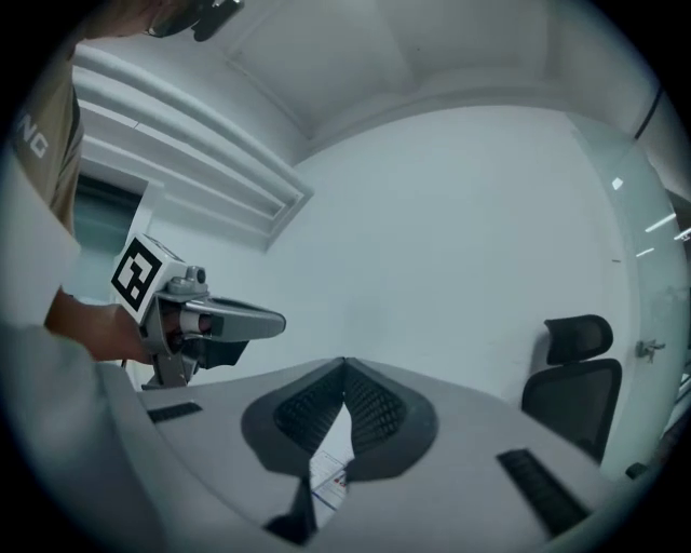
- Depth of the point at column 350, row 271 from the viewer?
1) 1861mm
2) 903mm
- 2)
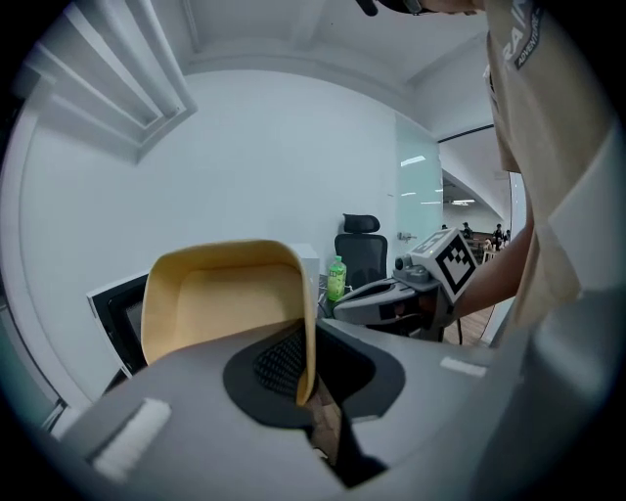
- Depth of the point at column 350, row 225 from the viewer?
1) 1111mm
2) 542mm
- 1)
